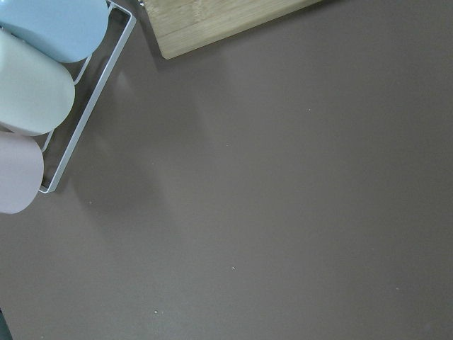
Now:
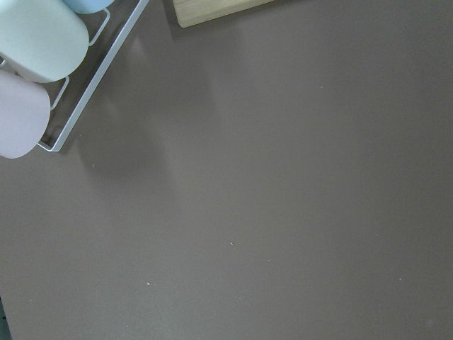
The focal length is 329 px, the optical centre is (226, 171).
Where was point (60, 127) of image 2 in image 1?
[53, 166]
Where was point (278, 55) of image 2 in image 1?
[264, 80]
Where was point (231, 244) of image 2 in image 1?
[233, 268]
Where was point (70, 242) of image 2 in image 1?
[75, 278]
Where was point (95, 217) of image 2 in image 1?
[98, 253]
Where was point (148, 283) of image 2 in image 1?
[155, 312]
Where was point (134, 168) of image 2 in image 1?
[131, 202]
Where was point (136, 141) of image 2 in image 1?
[130, 175]
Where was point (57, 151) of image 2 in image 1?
[53, 191]
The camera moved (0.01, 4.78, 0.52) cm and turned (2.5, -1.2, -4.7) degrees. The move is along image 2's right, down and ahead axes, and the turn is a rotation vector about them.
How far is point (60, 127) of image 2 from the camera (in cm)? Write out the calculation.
Match in image 1: (53, 166)
Lens distortion: small
With the camera's turn undone = (53, 166) rotated by (-2.5, 1.2, 4.7) degrees = (62, 167)
Parallax in y = 167 - 127 = 40 px
Pixels from centre = 167 - 171 = -4 px
Depth = (focal length · move down - pixels from centre · move ahead) / parallax = (329 · 4.78 - (-4) · 0.52) / 40 = (1572.62 - (-2.08)) / 40 = 1574.7 / 40 = 39.4 cm
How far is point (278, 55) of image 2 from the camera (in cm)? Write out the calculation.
Match in image 1: (264, 80)
Lens distortion: small
With the camera's turn undone = (264, 80) rotated by (-2.5, 1.2, 4.7) degrees = (277, 99)
Parallax in y = 99 - 55 = 44 px
Pixels from centre = 99 - 171 = -72 px
Depth = (focal length · move down - pixels from centre · move ahead) / parallax = (329 · 4.78 - (-72) · 0.52) / 44 = (1572.62 - (-37.44)) / 44 = 1610.06 / 44 = 36.6 cm
